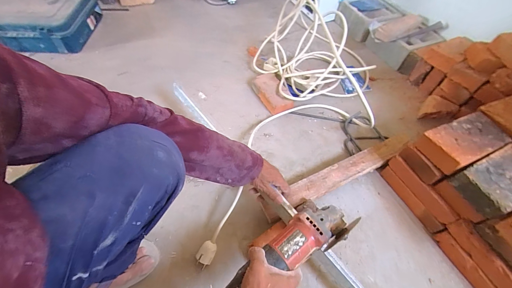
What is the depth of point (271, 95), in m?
0.807
